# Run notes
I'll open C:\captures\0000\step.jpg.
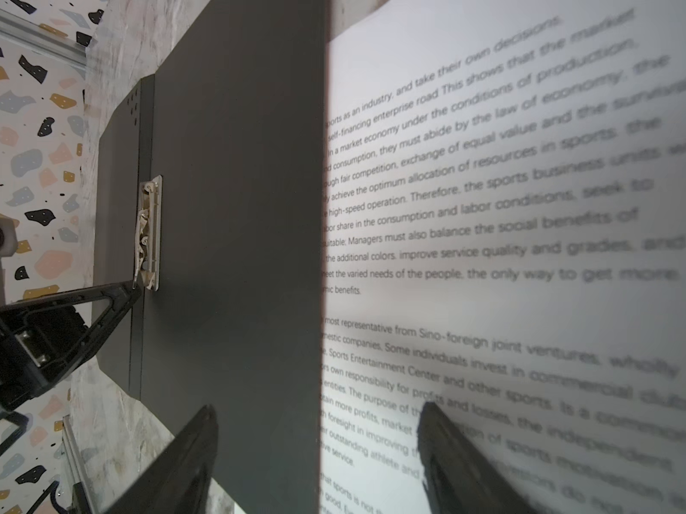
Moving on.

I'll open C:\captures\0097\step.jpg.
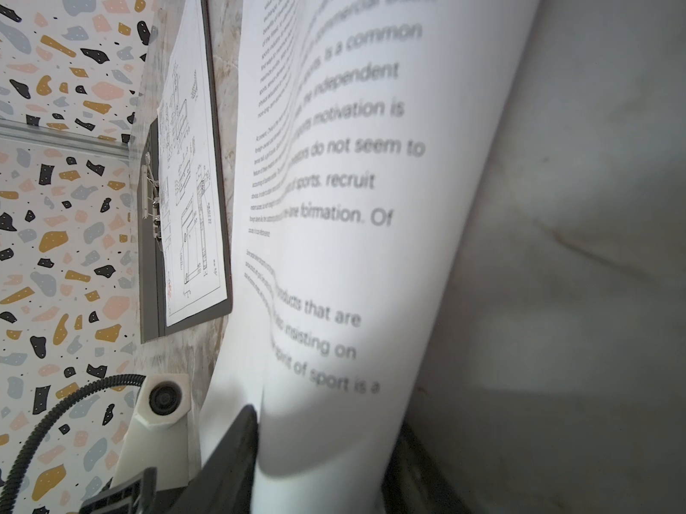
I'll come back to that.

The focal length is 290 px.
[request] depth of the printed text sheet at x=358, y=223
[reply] approx. 5.9 centimeters
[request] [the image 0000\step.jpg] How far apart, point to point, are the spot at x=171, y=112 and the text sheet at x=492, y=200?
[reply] approx. 27.2 centimeters
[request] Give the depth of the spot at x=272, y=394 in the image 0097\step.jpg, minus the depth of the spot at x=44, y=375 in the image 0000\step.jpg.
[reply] -12.7 centimeters
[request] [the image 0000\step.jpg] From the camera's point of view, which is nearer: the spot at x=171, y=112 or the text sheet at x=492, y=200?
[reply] the text sheet at x=492, y=200
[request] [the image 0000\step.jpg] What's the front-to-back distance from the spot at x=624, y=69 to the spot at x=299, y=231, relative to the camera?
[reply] approx. 6.4 centimeters
